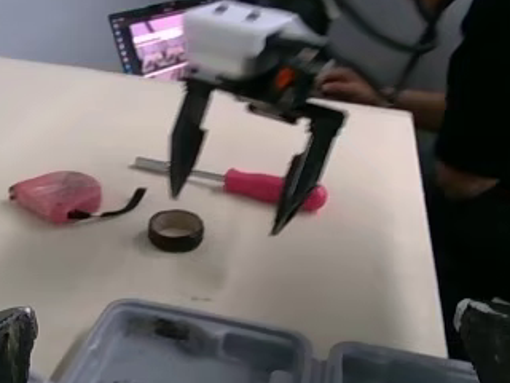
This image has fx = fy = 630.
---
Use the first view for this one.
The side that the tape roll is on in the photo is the left.
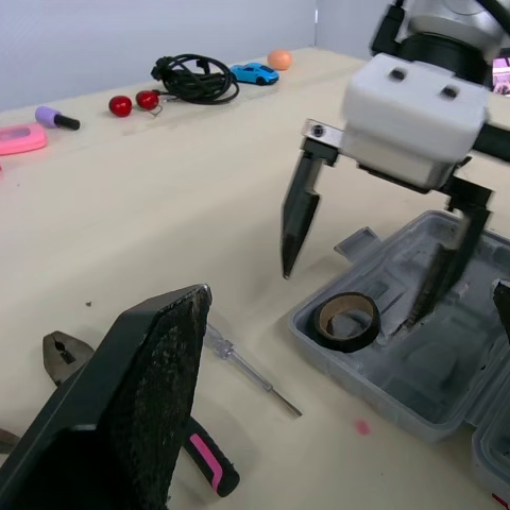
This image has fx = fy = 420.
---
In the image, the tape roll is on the right.
